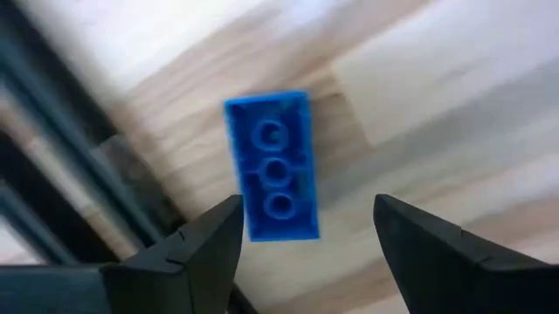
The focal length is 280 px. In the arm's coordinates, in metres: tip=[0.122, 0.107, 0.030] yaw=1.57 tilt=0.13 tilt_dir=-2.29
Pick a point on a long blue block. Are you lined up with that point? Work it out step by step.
Long blue block: at (272, 164)
Going straight down, the gripper lands at: (309, 191)
Error right in the picture ≈ -0.016 m
Error up in the picture ≈ 0.012 m
Picture right, in the arm's axes = (cos(yaw), sin(yaw)) = (cos(1.57), sin(1.57)) = (0.001, 1.000)
Picture up, in the arm's axes = (-sin(yaw), cos(yaw)) = (-1.000, 0.001)
Move = error right * picture right + error up * picture up = -0.016 * (0.001, 1.000) + 0.012 * (-1.000, 0.001) = (-0.012, -0.016) m
Goal = tip + move = (0.122, 0.107) + (-0.012, -0.016) = (0.110, 0.091) m
Distance to move = sqrt((-0.012)^2 + (-0.016)^2) = 0.02000 m
Lined up (within 0.02 m)? 0.02000 >= 0.02, so no
